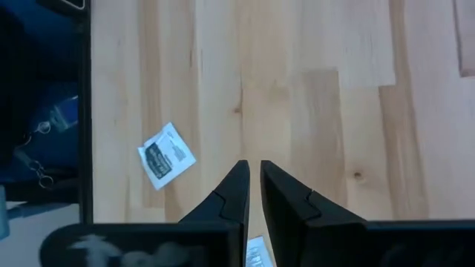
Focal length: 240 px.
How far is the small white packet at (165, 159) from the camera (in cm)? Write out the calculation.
Real size ≈ 5.0 cm
Opposite edges: (151, 138), (177, 176)
Size in pixels = sqrt((177 - 151)^2 + (176 - 138)^2) = 46 px
Distance from the camera = focal length * real size / size in pixels = 240 * 5.0 / 46 = 26.1 cm
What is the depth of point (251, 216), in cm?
22.7
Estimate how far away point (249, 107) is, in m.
0.232
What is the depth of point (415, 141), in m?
0.191
